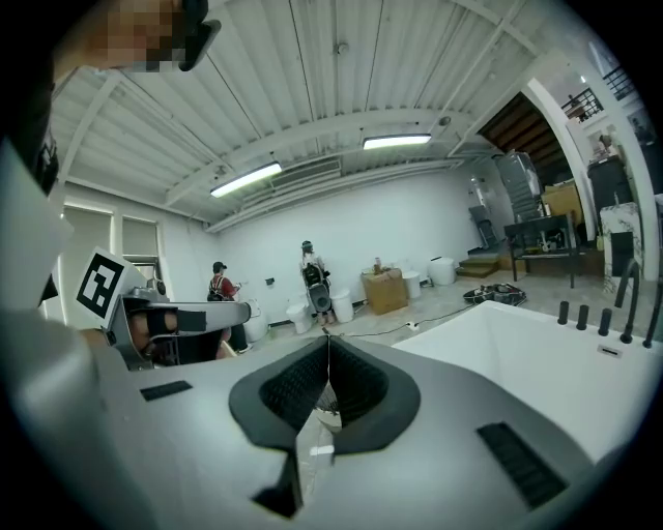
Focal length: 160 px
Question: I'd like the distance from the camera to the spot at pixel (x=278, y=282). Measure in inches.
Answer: 130.4 in.

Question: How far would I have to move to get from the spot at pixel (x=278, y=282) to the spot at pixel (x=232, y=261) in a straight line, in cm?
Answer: 123.5 cm.

